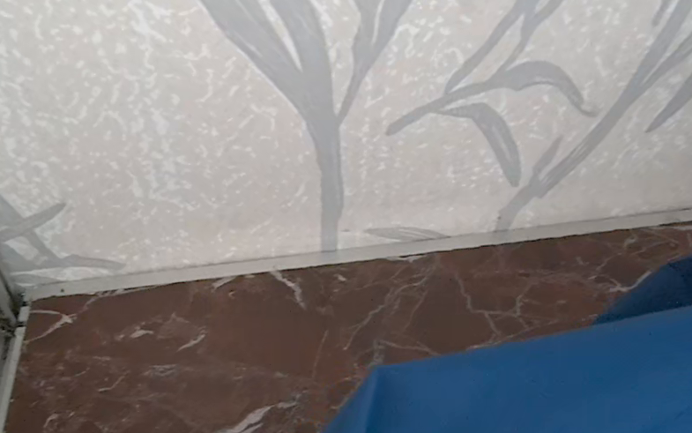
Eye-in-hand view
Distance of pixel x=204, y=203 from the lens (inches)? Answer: 25.3in
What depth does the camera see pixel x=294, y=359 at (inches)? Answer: 22.8in
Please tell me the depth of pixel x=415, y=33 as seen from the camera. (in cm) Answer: 58.6cm
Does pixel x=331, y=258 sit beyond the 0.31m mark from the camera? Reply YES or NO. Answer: YES
